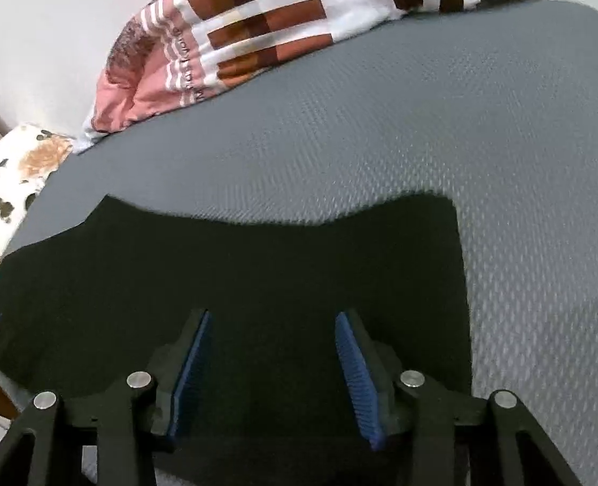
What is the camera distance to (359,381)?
0.091m

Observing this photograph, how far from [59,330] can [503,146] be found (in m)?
0.405

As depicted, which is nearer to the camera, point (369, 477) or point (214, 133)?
point (369, 477)

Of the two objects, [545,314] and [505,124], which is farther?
[505,124]

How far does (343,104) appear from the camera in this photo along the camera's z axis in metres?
0.289

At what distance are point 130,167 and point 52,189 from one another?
14.43 inches

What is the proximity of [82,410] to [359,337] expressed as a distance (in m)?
0.086

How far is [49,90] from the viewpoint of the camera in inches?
26.88

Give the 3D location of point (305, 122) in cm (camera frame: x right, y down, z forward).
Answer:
(0.7, -11.3, 29.5)

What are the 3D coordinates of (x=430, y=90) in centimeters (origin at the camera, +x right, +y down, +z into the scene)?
(11.7, -13.1, 25.0)

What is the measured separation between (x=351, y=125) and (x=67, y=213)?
0.471 m

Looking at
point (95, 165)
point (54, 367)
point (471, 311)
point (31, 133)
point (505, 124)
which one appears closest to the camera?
point (471, 311)

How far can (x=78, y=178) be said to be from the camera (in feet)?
1.725

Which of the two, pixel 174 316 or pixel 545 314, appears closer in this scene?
pixel 545 314

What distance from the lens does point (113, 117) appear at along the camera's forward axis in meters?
0.562

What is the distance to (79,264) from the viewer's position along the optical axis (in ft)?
0.946

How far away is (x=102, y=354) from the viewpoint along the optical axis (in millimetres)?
214

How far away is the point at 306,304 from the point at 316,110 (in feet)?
0.668

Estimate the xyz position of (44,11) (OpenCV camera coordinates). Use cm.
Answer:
(-61.7, -57.0, 46.9)

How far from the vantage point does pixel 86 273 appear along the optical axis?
0.275 m

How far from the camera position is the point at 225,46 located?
1.329ft

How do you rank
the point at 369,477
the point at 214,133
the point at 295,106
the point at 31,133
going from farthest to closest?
the point at 31,133 → the point at 214,133 → the point at 295,106 → the point at 369,477

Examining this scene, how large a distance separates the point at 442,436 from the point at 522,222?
0.143 meters
